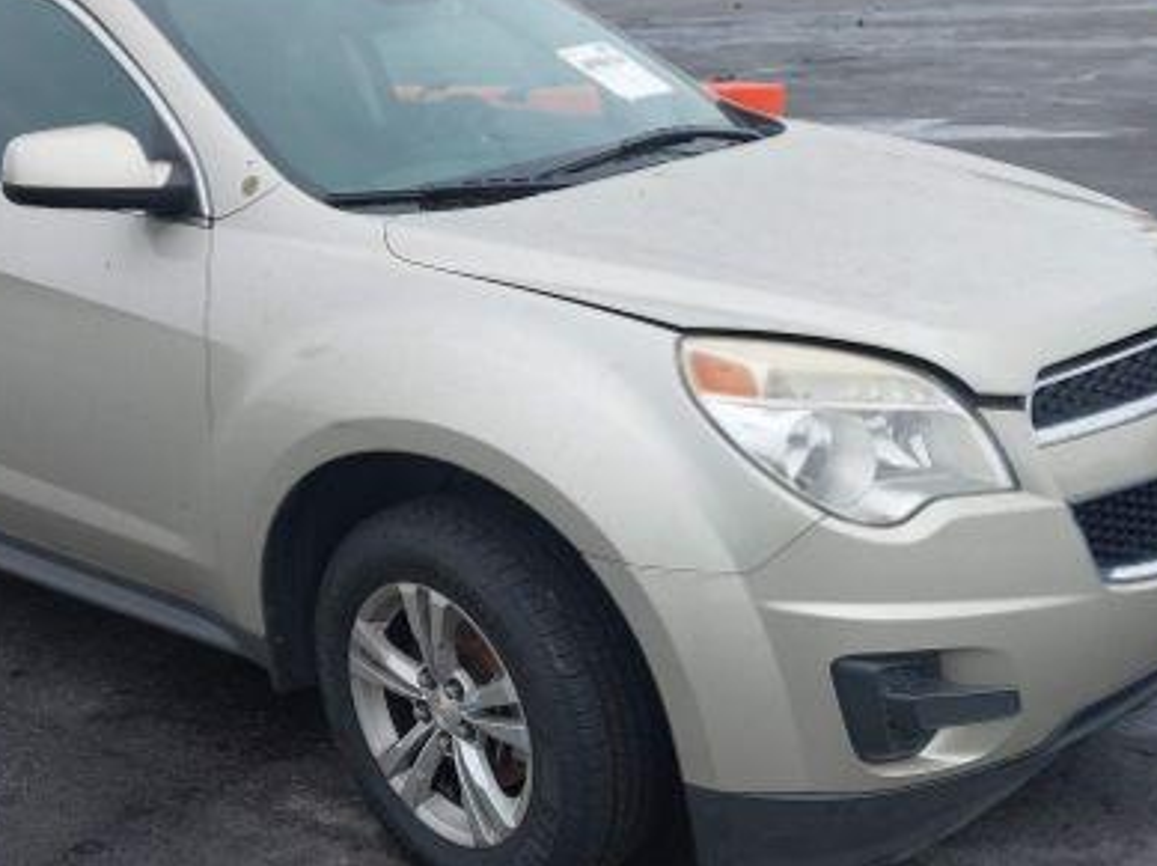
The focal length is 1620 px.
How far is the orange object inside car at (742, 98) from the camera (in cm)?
473.0
